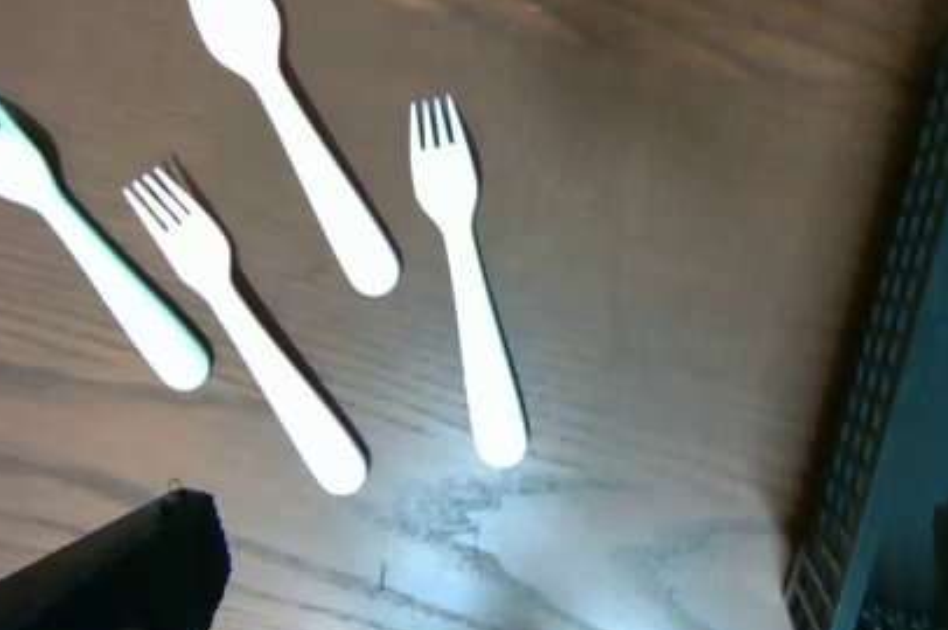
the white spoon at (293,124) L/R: left
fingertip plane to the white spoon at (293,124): 247 mm
